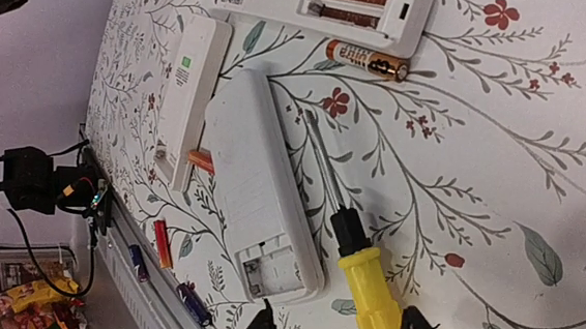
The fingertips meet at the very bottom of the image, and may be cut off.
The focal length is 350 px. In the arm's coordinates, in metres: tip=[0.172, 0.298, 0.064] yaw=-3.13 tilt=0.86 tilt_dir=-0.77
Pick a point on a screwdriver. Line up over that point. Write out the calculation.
Screwdriver: pixel (378, 311)
Spot straight below the gripper: (424, 278)
Gap right in the image ≈ -0.013 m
Gap up in the image ≈ -0.011 m
Image right, in the arm's axes = (cos(yaw), sin(yaw)) = (cos(-3.13), sin(-3.13)) = (-1.000, -0.012)
Image up, in the arm's axes = (-sin(yaw), cos(yaw)) = (0.012, -1.000)
Move = gap right * image right + gap up * image up = -0.013 * (-1.000, -0.012) + (-0.011) * (0.012, -1.000) = (0.013, 0.011) m
Goal = tip + move = (0.172, 0.298) + (0.013, 0.011) = (0.185, 0.309) m
Distance to move = sqrt(0.013^2 + 0.011^2) = 0.017 m
Lined up to begin with (within 0.02 m)? 0.017 < 0.02, so yes
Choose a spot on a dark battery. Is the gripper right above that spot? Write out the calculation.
Dark battery: pixel (192, 301)
Spot straight below the gripper: (424, 278)
Gap right in the image ≈ -0.189 m
Gap up in the image ≈ -0.050 m
Image right, in the arm's axes = (cos(yaw), sin(yaw)) = (cos(-3.13), sin(-3.13)) = (-1.000, -0.012)
Image up, in the arm's axes = (-sin(yaw), cos(yaw)) = (0.012, -1.000)
Move = gap right * image right + gap up * image up = -0.189 * (-1.000, -0.012) + (-0.050) * (0.012, -1.000) = (0.188, 0.052) m
Goal = tip + move = (0.172, 0.298) + (0.188, 0.052) = (0.360, 0.350) m
Distance to move = sqrt(0.188^2 + 0.052^2) = 0.195 m
Lined up (within 0.02 m)? 0.195 >= 0.02, so no
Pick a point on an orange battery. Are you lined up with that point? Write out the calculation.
Orange battery: pixel (159, 226)
Spot straight below the gripper: (424, 278)
Gap right in the image ≈ -0.245 m
Gap up in the image ≈ 0.006 m
Image right, in the arm's axes = (cos(yaw), sin(yaw)) = (cos(-3.13), sin(-3.13)) = (-1.000, -0.012)
Image up, in the arm's axes = (-sin(yaw), cos(yaw)) = (0.012, -1.000)
Move = gap right * image right + gap up * image up = -0.245 * (-1.000, -0.012) + 0.006 * (0.012, -1.000) = (0.245, -0.003) m
Goal = tip + move = (0.172, 0.298) + (0.245, -0.003) = (0.417, 0.295) m
Distance to move = sqrt(0.245^2 + (-0.003)^2) = 0.245 m
Lined up (within 0.02 m)? 0.245 >= 0.02, so no
